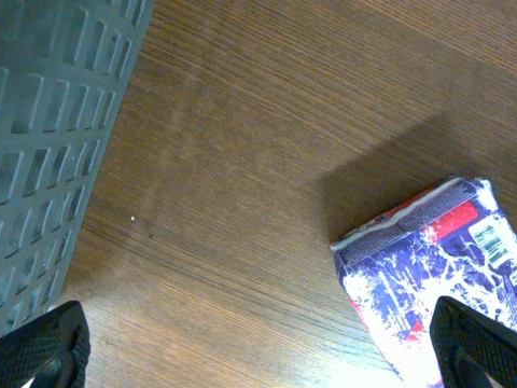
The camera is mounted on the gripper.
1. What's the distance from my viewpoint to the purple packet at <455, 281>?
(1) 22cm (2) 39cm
(1)
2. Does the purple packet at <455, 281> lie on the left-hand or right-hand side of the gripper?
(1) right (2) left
(1)
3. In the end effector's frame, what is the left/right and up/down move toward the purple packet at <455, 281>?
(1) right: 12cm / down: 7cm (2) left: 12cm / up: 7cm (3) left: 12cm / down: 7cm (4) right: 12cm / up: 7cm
(1)
